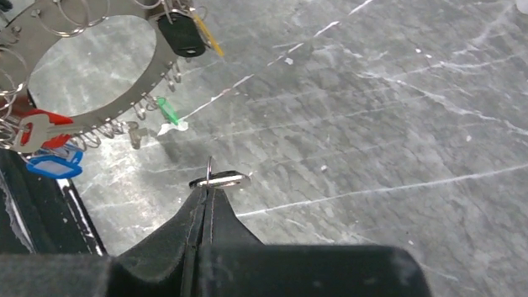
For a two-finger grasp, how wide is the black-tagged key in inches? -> about 0.7 in
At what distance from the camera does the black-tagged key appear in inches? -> about 8.3 in
